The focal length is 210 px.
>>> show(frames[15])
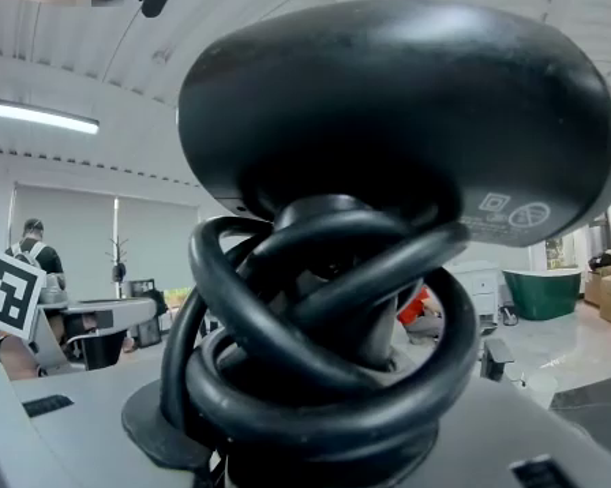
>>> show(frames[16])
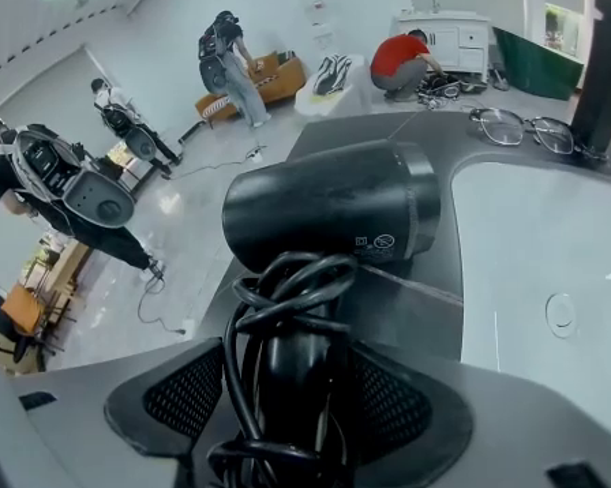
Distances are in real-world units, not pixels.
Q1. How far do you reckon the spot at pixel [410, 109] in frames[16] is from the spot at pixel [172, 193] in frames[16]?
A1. 8.7 ft

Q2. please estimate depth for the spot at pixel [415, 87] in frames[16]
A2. 5.3 ft

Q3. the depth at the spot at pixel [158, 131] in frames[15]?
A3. 6.4 ft

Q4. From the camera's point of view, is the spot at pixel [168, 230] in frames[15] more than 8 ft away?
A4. Yes

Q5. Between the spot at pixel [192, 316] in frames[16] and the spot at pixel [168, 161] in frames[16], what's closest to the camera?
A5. The spot at pixel [192, 316] in frames[16]

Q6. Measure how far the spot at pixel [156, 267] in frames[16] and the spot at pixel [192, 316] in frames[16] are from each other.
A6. 2.3 ft

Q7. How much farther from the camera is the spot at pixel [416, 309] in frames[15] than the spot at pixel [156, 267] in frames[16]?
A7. 2.3 ft

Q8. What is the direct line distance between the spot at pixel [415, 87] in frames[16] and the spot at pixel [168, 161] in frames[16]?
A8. 11.1 ft

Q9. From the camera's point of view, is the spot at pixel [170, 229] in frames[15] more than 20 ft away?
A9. No

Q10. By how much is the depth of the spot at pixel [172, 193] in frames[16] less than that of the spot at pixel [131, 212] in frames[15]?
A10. 2.6 ft

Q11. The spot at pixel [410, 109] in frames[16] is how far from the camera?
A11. 5.2 ft

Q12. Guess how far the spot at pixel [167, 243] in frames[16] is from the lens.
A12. 5.2 ft

